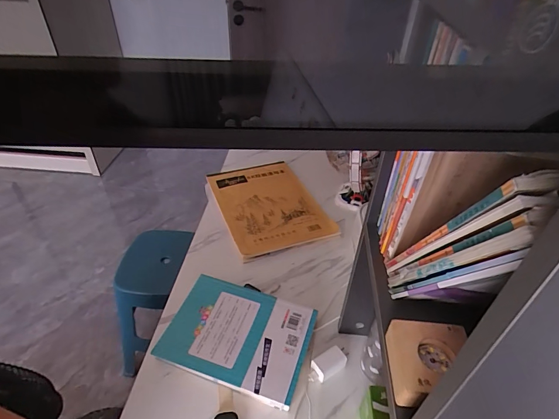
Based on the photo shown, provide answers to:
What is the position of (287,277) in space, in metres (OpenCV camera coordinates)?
(0.018, 0.151, 0.780)

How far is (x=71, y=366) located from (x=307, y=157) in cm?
123.7

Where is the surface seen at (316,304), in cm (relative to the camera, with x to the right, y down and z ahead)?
(7.7, 19.8, 72.4)

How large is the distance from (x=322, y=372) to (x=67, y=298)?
1.518 meters

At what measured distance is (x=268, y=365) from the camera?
1.950ft

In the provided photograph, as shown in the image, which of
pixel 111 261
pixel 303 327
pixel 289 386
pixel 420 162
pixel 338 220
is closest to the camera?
pixel 420 162

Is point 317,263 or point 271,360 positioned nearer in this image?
point 271,360

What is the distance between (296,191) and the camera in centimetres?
100.4

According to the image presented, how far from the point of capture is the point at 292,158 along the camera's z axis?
1188mm

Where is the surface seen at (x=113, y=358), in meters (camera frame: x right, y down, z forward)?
(-0.673, 0.605, 1.414)

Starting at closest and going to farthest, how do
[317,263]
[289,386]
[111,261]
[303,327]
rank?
[289,386]
[303,327]
[317,263]
[111,261]

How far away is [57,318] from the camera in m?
1.563

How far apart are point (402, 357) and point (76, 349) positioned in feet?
5.092

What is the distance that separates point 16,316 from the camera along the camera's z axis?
1566mm

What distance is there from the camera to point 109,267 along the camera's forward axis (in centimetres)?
189.6

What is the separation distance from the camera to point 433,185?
350 mm

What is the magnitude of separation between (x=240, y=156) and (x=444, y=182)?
837 millimetres

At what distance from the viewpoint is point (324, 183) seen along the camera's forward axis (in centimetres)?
127.4

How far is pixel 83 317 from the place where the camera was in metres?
1.572

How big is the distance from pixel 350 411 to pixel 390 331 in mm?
317

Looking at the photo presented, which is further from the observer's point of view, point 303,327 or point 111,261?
point 111,261

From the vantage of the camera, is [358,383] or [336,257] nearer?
[358,383]

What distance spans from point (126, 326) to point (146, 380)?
0.713 metres
